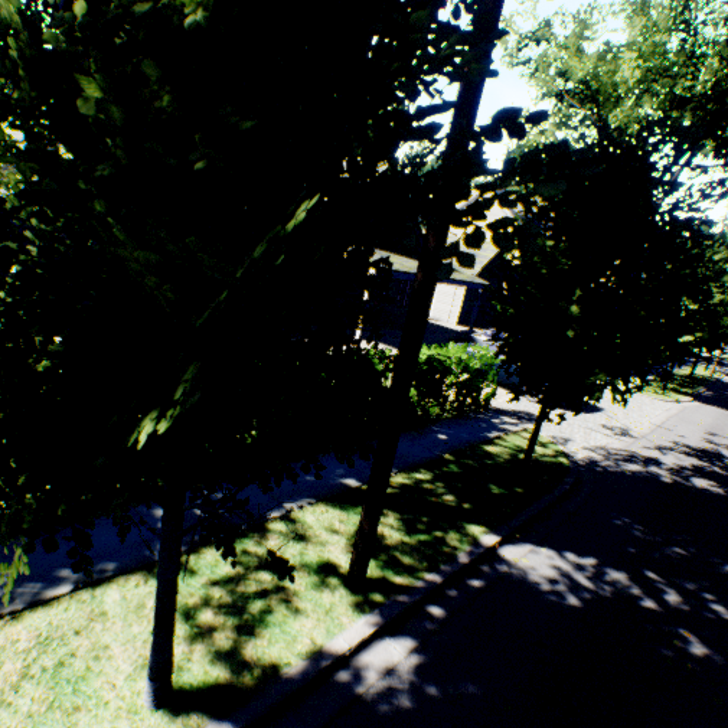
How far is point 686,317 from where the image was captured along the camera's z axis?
23.2 ft

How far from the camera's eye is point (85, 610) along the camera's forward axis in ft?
14.0

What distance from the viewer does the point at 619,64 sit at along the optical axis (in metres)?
16.8

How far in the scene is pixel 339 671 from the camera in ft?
14.4

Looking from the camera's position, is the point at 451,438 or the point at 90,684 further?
the point at 451,438

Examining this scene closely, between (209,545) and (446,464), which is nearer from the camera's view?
(209,545)

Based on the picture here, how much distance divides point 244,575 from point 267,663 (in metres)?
1.15

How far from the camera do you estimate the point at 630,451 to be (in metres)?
12.6

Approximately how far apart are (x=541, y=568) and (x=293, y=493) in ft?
12.4

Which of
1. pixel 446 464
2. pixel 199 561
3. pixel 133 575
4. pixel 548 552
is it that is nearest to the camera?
pixel 133 575

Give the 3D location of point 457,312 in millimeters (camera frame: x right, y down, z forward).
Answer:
(6146, -3402, 30878)

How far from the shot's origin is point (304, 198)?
97.9 inches

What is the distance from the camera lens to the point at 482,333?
2061 cm

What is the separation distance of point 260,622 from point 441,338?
70.1 feet

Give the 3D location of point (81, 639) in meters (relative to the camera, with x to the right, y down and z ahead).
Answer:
(-2.53, 2.47, 3.99)

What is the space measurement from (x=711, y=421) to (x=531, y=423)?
9.99m

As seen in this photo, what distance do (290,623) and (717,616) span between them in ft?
19.5

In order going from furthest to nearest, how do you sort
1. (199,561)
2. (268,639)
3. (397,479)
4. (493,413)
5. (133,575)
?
(493,413)
(397,479)
(199,561)
(133,575)
(268,639)

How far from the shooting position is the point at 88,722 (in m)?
3.37

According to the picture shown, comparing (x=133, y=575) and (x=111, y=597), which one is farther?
(x=133, y=575)

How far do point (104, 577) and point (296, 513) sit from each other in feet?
8.28

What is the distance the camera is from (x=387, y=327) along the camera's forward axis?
24.5 m

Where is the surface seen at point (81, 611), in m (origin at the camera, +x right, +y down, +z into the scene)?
(-2.70, 2.37, 4.25)
